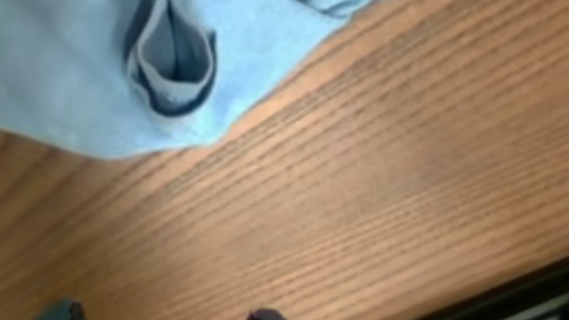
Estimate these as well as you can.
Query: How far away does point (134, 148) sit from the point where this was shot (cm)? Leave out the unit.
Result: 24.0
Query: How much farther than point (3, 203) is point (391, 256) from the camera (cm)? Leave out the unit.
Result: 8.1
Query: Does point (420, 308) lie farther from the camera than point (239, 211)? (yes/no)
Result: Yes
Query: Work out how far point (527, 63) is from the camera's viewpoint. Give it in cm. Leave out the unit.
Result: 29.6
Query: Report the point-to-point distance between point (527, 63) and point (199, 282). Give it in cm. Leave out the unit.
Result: 17.4
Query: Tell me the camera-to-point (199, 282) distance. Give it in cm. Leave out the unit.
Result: 31.6
